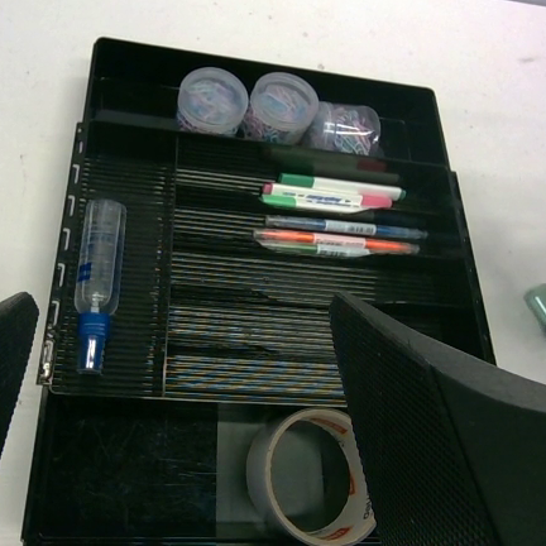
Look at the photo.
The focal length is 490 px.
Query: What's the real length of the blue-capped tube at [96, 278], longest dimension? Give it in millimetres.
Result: Maybe 132 millimetres.
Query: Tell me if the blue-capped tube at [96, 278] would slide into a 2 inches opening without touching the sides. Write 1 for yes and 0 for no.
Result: 1
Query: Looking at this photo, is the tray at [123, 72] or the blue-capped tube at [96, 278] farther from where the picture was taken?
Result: The tray sits farther back.
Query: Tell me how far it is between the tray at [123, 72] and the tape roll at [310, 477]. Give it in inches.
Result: Around 14.8 inches.
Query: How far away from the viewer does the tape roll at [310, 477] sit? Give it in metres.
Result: 0.358 metres or so.
